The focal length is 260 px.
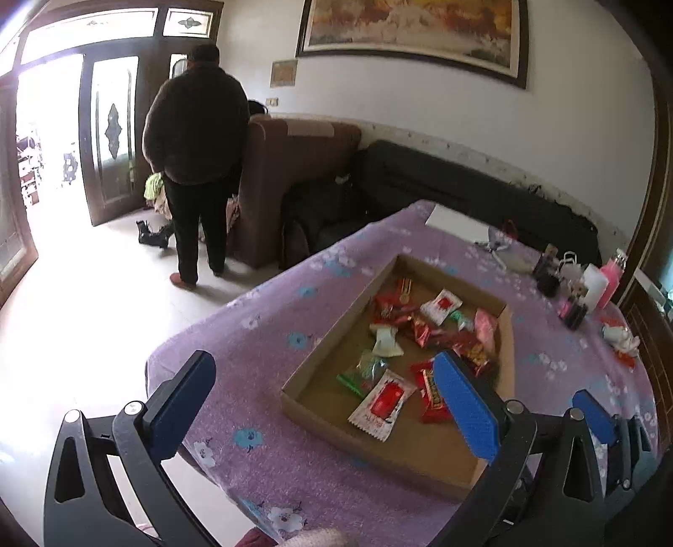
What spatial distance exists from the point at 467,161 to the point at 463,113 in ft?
1.135

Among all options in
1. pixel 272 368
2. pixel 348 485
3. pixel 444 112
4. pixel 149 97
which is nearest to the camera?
pixel 348 485

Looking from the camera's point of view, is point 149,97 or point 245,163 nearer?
point 245,163

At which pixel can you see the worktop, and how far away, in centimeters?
(269, 336), 26.5 centimeters

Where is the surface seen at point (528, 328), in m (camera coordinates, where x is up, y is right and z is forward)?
(-0.089, 0.346, 0.332)

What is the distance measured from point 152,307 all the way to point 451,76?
7.789 feet

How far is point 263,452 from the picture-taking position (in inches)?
6.41

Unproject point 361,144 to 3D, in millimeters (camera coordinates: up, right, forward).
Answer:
(1020, 293, 1827)

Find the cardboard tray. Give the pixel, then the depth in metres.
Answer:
[336, 341], 0.266 metres

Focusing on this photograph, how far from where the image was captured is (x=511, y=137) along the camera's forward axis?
1.187 metres

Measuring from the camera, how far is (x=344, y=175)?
1.661 meters

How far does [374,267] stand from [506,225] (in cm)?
108.8

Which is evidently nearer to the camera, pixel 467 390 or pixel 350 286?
pixel 467 390

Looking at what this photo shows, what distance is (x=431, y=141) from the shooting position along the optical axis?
153.2cm

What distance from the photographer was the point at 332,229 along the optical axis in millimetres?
1379

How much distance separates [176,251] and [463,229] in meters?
1.755

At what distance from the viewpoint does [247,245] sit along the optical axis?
1494 millimetres

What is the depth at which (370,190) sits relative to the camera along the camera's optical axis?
163.6cm

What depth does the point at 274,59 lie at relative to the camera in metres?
1.831
